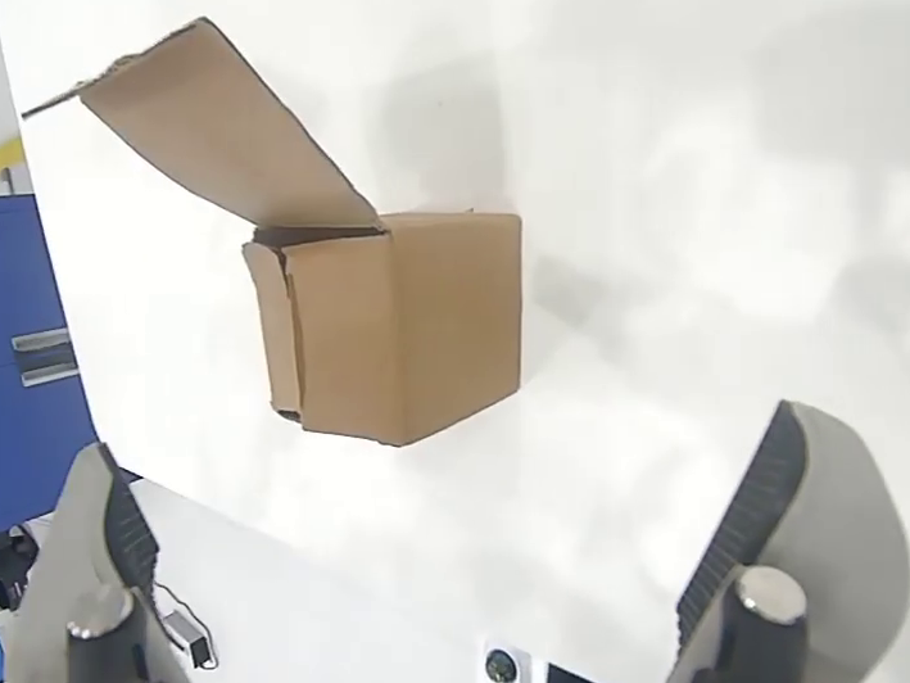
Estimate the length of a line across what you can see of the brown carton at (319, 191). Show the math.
Actual size ≈ 15.4 cm
Opposite edges: (215, 25), (462, 417)
Size in pixels = √((462 − 215)² + (417 − 25)²) = 463 px
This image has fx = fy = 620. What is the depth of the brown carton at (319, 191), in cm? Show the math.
Distance from the camera = focal length × actual size ÷ size in pixels = 620 × 15.4 ÷ 463 = 20.6 cm
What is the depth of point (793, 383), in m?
0.21
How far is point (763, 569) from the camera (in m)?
0.08
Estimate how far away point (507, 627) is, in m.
0.33
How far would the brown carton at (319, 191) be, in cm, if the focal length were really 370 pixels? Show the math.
Distance from the camera = focal length × actual size ÷ size in pixels = 370 × 15.4 ÷ 463 = 12.3 cm
